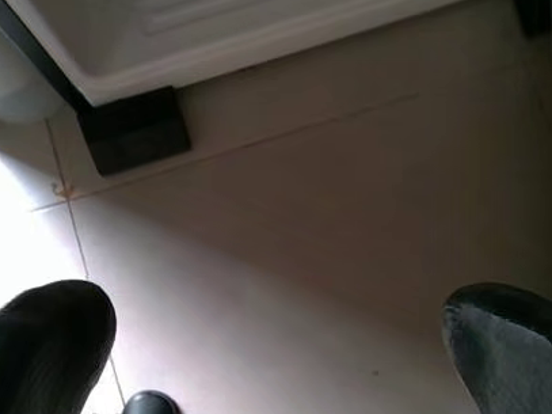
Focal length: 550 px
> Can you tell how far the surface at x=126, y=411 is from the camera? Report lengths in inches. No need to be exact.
It's roughly 24 inches from the lens.
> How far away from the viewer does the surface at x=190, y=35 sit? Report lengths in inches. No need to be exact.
Maybe 23 inches.
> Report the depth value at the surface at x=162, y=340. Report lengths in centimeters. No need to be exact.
Maybe 62 centimeters.
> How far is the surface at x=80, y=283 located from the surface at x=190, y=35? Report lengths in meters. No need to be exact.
About 0.53 meters, straight-line.
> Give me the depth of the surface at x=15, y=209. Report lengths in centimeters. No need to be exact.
About 64 centimeters.
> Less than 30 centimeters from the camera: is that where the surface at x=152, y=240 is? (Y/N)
N.
